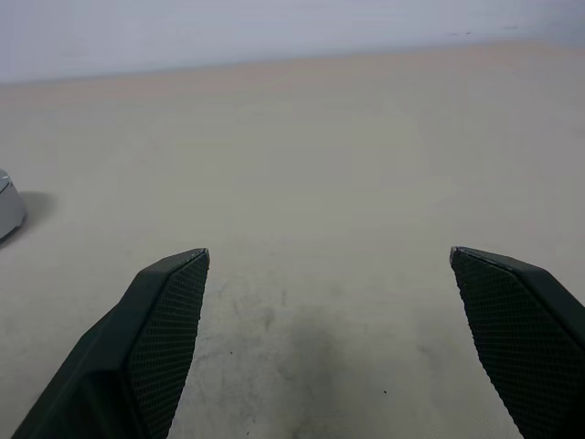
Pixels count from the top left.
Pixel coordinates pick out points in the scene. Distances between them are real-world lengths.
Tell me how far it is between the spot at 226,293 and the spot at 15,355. 4 in
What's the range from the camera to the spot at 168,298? 3 in
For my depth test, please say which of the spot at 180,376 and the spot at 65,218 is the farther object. The spot at 65,218
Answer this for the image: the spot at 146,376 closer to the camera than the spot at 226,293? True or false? True
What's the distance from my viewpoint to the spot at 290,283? 7 in
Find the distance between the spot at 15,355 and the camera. 6 in
